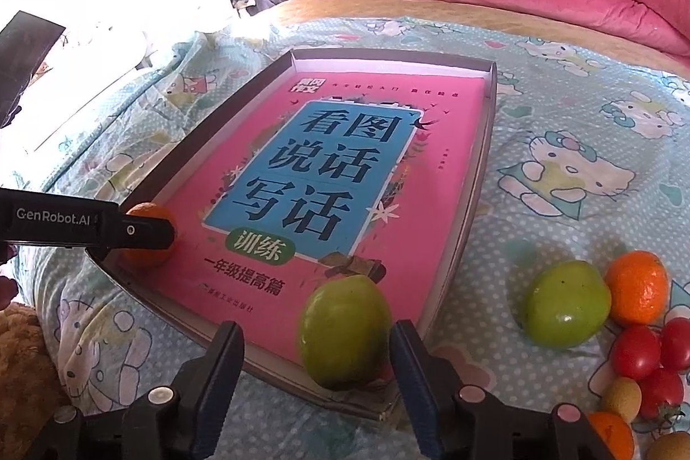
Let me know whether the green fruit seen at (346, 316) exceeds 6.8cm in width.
no
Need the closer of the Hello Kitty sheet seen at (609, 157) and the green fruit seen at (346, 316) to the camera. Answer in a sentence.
Weighing the Hello Kitty sheet against the green fruit seen at (346, 316) for camera distance, the nearer is the green fruit.
